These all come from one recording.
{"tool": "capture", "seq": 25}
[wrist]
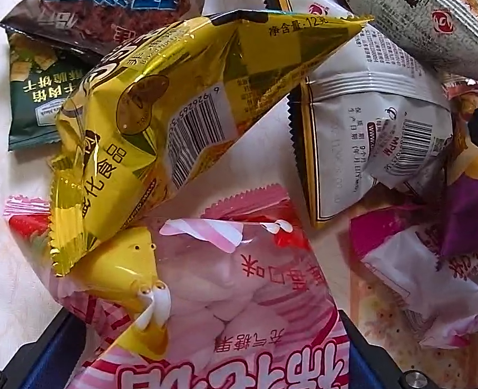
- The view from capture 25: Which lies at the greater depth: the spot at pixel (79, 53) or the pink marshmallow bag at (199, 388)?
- the spot at pixel (79, 53)
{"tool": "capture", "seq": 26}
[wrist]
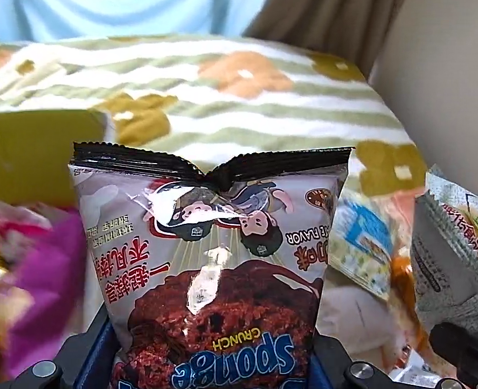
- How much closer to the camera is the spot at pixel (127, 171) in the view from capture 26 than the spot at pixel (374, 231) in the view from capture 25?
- 3.3 cm
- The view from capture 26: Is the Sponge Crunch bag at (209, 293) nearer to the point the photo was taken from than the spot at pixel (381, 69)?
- yes
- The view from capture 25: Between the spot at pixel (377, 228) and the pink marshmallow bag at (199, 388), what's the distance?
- 10.6 cm
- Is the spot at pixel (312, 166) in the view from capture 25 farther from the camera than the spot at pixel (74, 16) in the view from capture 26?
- no
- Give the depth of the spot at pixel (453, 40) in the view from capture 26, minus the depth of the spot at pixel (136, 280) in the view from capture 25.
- 70.4 cm
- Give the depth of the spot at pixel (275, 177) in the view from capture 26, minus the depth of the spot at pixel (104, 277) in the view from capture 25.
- 4.1 cm
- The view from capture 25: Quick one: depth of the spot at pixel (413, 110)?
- 10.9 cm
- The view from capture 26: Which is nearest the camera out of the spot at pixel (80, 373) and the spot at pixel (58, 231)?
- the spot at pixel (80, 373)
